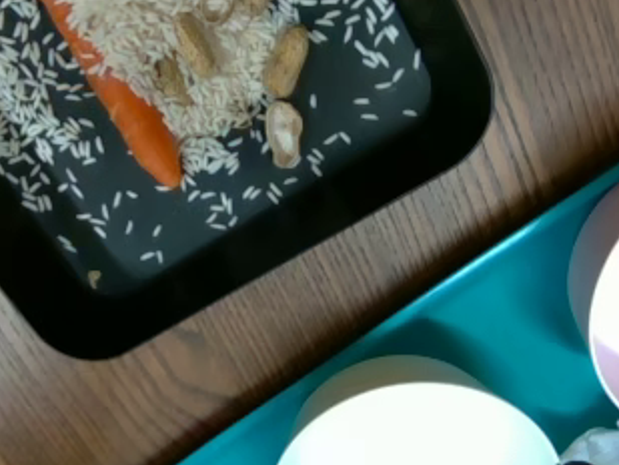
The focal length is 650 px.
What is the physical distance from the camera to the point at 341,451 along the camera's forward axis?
11.76 inches

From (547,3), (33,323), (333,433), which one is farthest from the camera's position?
(333,433)

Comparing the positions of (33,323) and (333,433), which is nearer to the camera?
(33,323)

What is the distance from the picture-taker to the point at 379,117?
0.855 feet

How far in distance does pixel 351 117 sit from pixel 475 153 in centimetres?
5.4

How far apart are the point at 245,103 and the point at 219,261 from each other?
6.5 cm

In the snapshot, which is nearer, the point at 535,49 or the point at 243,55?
the point at 243,55

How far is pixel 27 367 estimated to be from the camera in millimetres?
286

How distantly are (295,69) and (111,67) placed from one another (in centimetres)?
6.8

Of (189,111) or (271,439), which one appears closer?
(189,111)

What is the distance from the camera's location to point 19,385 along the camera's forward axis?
28.9cm

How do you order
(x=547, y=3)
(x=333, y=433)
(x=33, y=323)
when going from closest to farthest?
(x=33, y=323)
(x=547, y=3)
(x=333, y=433)

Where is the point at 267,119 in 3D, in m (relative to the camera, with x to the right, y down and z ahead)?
(-0.017, -0.043, 0.253)

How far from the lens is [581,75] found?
10.47 inches

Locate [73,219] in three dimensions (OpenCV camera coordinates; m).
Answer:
(-0.099, -0.005, 0.263)

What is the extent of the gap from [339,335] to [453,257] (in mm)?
60

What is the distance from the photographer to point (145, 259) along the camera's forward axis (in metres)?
0.27

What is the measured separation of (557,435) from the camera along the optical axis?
1.029 ft

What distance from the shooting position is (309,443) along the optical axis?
285mm

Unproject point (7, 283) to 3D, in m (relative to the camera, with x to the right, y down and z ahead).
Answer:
(-0.115, 0.019, 0.236)

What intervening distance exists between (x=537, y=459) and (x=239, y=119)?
186mm

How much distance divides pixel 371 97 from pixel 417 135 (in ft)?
0.08

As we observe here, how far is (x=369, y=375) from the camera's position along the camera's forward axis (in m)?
0.27
